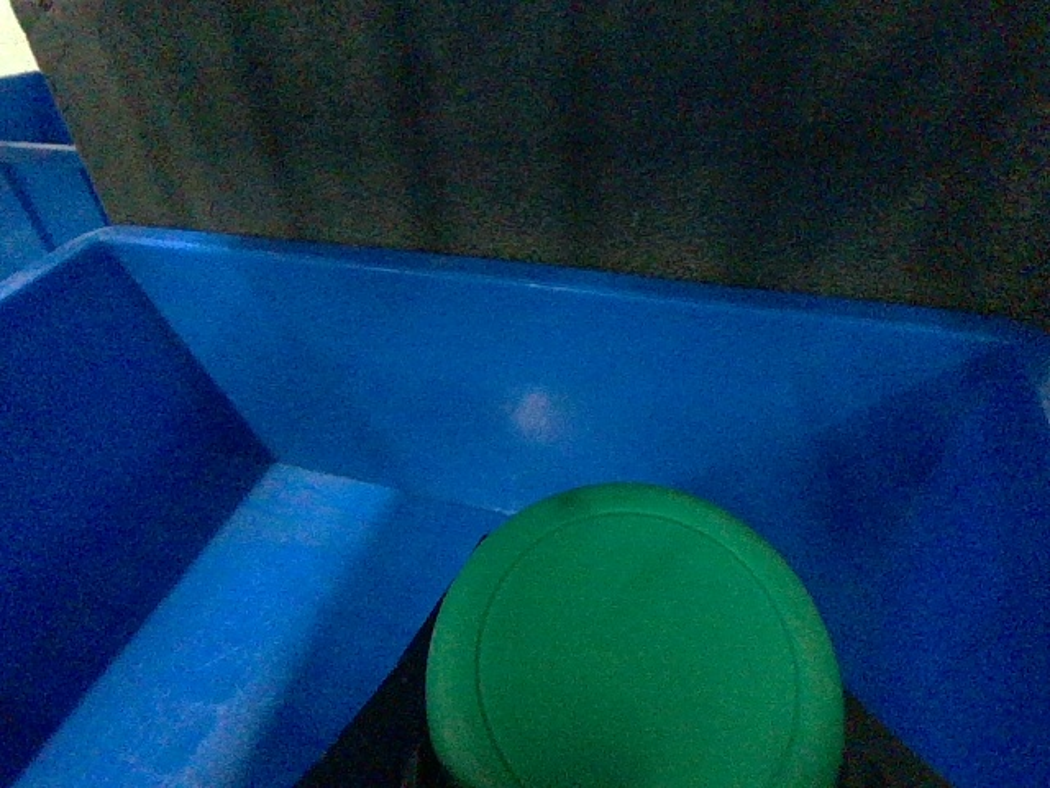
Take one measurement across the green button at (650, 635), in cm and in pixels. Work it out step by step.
Real size ≈ 4.0 cm
Opposite edges: (433, 635), (827, 635)
Size in the image = 827 − 433 = 394 px
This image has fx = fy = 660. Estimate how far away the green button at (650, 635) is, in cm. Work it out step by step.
Distance from the camera = focal length × real size / size in the image = 660 × 4.0 / 394 = 6.7 cm
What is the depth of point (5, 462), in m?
0.329
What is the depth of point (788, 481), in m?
0.310
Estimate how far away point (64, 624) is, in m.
0.371
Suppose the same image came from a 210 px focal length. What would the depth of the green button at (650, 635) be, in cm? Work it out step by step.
Distance from the camera = focal length × real size / size in the image = 210 × 4.0 / 394 = 2.1 cm
